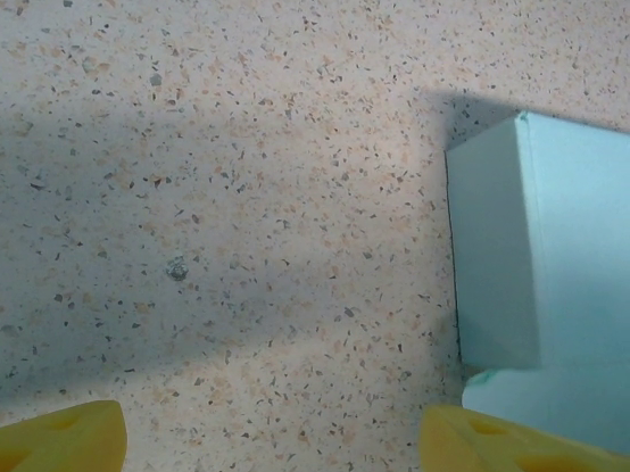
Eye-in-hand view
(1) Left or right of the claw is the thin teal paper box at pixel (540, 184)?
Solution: right
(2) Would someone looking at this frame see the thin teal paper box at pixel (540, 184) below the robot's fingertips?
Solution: no
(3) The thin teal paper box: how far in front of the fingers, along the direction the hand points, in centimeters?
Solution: 10.5
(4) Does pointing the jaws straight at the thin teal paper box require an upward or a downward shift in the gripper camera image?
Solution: up
